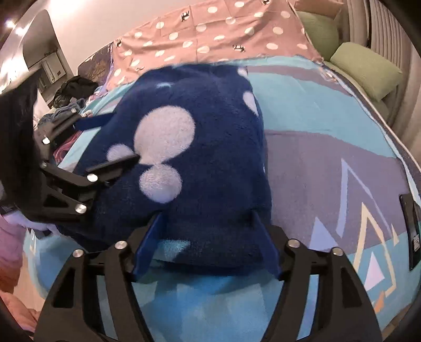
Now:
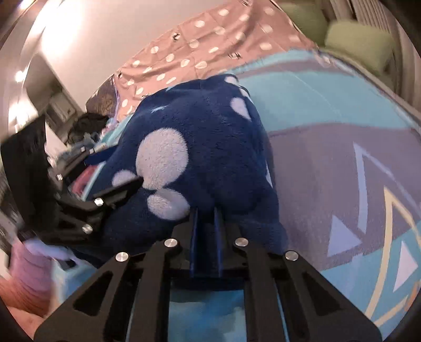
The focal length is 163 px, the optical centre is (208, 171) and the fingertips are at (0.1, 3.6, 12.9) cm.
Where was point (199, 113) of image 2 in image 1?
[210, 98]
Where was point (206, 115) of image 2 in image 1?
[217, 102]
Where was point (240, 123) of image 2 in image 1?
[249, 117]
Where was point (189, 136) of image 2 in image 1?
[197, 118]
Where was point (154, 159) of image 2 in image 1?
[157, 135]
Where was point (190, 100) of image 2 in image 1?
[200, 83]
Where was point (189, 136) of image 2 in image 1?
[197, 118]
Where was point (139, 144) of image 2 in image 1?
[141, 118]
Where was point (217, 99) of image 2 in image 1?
[228, 88]
